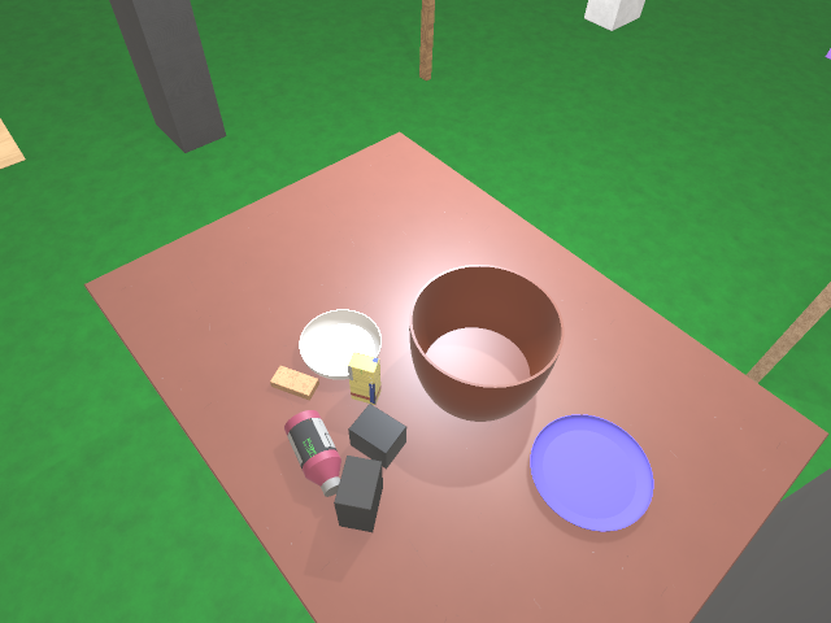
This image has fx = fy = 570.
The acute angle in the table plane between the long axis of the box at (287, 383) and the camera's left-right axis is 21 degrees.
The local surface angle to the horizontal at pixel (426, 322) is 80 degrees.
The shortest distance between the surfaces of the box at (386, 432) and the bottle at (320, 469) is 2.6 centimeters.
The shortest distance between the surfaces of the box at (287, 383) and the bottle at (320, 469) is 4.6 centimeters.
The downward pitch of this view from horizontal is 52 degrees.
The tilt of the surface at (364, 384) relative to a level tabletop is 90 degrees.
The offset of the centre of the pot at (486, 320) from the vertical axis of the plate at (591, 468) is 24.6 centimeters.
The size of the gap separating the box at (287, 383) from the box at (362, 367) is 6.2 centimeters.
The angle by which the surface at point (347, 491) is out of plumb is 90 degrees.
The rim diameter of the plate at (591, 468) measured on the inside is 18.5 centimeters.
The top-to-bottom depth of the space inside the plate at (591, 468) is 1.3 centimeters.
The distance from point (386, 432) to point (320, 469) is 11.0 centimeters.
